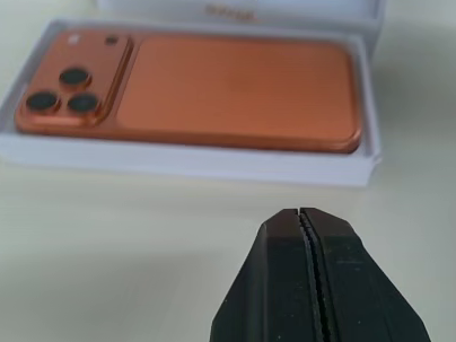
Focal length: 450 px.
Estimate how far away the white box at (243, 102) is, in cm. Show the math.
Physical size: about 17.6 cm
Edge pixels: (11, 86), (376, 112)
Size in pixels = sqrt((376 - 11)^2 + (112 - 86)^2) = 366 px
Distance = focal length * physical size / size in pixels = 450 * 17.6 / 366 = 21.6 cm
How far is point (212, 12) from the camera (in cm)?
27.8
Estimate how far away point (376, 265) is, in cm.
7.1
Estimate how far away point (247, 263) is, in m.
0.08
